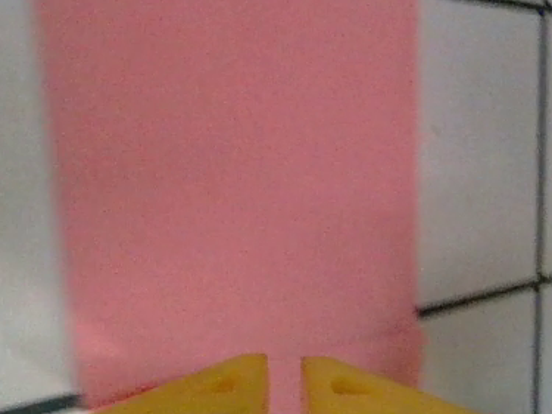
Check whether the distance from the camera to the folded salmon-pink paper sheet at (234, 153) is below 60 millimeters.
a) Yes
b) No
b)
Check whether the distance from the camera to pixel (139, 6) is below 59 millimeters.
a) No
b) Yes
a)
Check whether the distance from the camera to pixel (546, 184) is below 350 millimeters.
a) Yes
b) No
a)
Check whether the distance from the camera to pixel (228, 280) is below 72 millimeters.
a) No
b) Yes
a)
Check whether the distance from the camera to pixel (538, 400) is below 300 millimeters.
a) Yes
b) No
a)
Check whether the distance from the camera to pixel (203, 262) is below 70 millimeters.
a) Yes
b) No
b)
